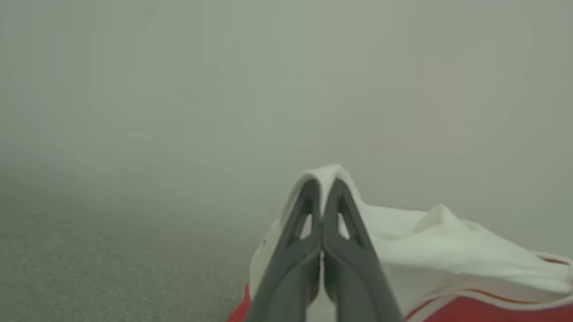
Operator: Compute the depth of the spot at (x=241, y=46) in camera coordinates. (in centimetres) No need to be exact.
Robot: Approx. 38cm.
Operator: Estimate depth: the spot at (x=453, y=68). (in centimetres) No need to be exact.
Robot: Approx. 40cm.
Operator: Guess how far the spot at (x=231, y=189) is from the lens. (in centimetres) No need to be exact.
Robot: Approx. 46cm.
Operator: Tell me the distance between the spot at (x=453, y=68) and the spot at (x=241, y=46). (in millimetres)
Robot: Approx. 226mm.
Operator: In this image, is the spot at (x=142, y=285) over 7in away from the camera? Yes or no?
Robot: Yes.
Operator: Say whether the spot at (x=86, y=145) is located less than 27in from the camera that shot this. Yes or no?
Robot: Yes.
